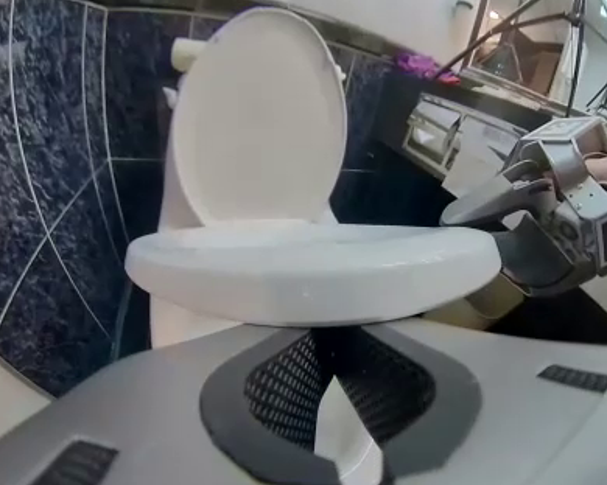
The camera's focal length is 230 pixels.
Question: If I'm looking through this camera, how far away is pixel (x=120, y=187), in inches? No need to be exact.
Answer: 25 inches

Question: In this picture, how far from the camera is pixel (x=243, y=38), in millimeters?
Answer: 324 millimeters

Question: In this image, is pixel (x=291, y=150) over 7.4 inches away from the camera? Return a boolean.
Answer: true

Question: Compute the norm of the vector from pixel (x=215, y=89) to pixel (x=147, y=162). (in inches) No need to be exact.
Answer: 16 inches

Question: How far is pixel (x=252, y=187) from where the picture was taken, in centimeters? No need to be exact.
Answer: 48 centimeters

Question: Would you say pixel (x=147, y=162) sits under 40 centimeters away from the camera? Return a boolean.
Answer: false

